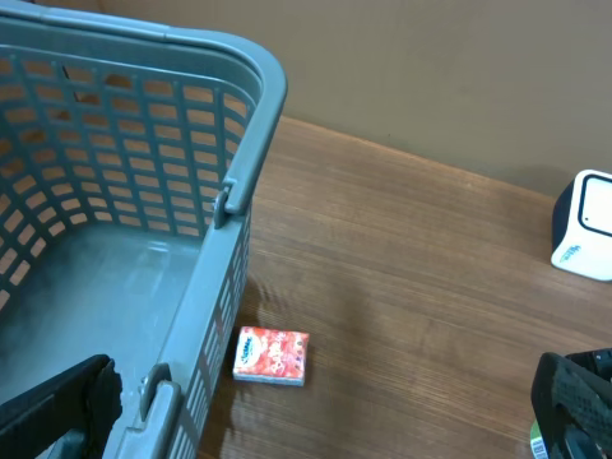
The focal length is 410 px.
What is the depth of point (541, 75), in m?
0.541
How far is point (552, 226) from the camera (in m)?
0.610
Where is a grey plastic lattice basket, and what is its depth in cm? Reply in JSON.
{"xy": [98, 116], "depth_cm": 39.1}
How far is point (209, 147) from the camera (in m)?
0.381
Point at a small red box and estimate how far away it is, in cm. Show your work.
Position in the image: (270, 349)
Edges: (236, 352), (305, 359)
Size in pixels = √((305 - 236)² + (359 - 352)²) = 69 px
True size ≈ 7.1 cm
Distance = focal length · true size / size in pixels = 410 · 7.1 / 69 = 42.2 cm
